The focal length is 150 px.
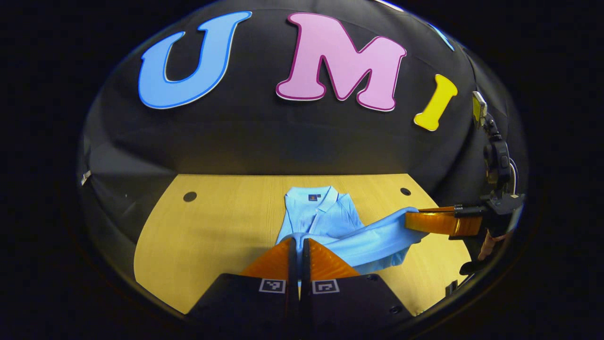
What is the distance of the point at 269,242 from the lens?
316 mm

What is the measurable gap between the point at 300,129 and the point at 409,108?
0.370m

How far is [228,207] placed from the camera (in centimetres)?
39.2

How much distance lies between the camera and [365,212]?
0.418 meters

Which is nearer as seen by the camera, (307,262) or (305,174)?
(307,262)

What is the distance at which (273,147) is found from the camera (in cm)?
41.9

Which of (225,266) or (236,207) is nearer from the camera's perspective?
(225,266)

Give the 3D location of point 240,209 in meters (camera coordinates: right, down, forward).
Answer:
(-0.171, 0.116, 0.391)

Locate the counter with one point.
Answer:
[207, 236]

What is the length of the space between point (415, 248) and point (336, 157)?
41.7 cm

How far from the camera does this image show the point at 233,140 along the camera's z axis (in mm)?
379

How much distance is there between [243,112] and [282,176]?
0.969 ft

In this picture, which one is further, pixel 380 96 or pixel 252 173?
pixel 252 173

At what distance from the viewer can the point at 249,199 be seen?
430mm

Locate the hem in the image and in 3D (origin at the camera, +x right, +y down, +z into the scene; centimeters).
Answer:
(373, 239), at (9.3, 9.7, 16.2)

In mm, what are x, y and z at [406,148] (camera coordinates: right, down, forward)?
(411, -109, 473)

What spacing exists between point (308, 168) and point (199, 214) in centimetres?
38.7

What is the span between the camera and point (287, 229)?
0.349 m

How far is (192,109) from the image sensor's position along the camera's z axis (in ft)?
0.892
